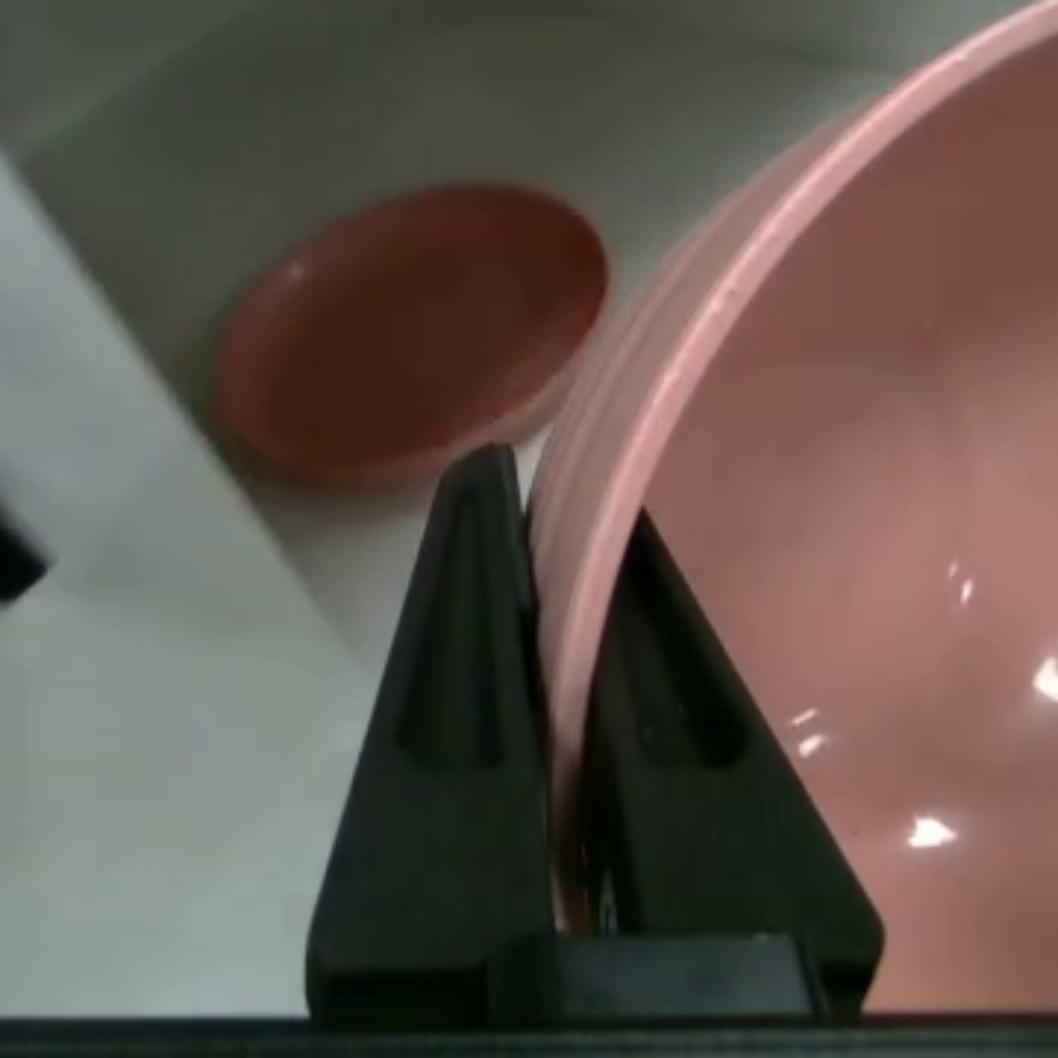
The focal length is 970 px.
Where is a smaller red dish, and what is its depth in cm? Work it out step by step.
Location: (407, 333)
Edge pixels: (218, 414), (603, 260)
Span in the image = sqrt((603 - 218)^2 + (414 - 260)^2) = 415 px
Physical span: about 16.9 cm
Distance = focal length * physical span / span in the image = 970 * 16.9 / 415 = 39.5 cm
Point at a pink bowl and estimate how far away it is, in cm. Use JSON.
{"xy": [988, 401], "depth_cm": 16.9}
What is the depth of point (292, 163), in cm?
53.9
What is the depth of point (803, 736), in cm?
17.8
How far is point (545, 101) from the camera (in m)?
0.506
